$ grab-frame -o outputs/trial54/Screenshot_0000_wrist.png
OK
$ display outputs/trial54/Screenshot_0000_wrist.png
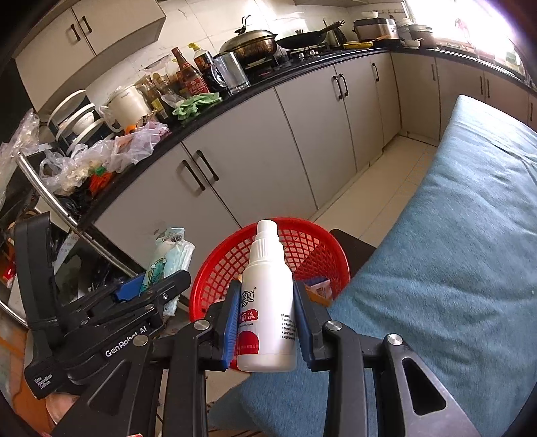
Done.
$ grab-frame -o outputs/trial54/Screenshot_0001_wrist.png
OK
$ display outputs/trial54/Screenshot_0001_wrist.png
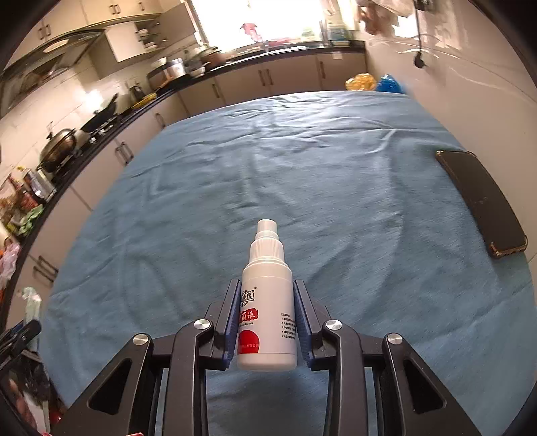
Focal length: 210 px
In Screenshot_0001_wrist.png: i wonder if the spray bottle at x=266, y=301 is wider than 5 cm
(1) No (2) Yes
1
